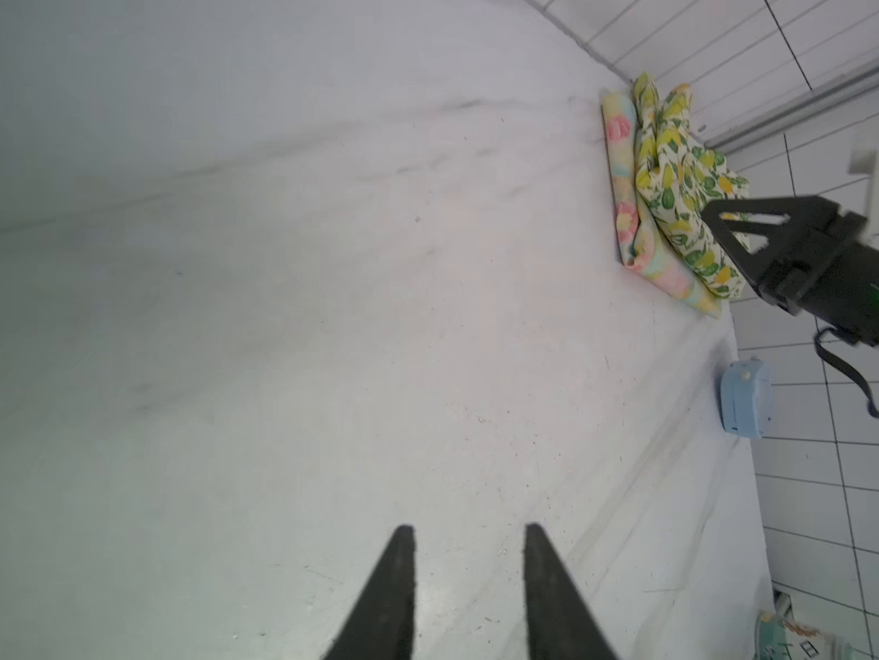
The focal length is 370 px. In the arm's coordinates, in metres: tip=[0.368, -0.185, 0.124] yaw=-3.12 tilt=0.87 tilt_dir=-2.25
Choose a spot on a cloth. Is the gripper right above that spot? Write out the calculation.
Cloth: at (647, 255)
Where the gripper would land: (314, 472)
Gap right in the image ≈ 0.316 m
Gap up in the image ≈ 0.167 m
Image right, in the arm's axes = (cos(yaw), sin(yaw)) = (cos(-3.12), sin(-3.12)) = (-1.000, -0.022)
Image up, in the arm's axes = (-sin(yaw), cos(yaw)) = (0.022, -1.000)
Move = gap right * image right + gap up * image up = 0.316 * (-1.000, -0.022) + 0.167 * (0.022, -1.000) = (-0.312, -0.174) m
Target = tip + move = (0.368, -0.185) + (-0.312, -0.174) = (0.056, -0.359) m
Distance to move = sqrt((-0.312)^2 + (-0.174)^2) = 0.357 m
Lined up (within 0.02 m)? 0.357 >= 0.02, so no
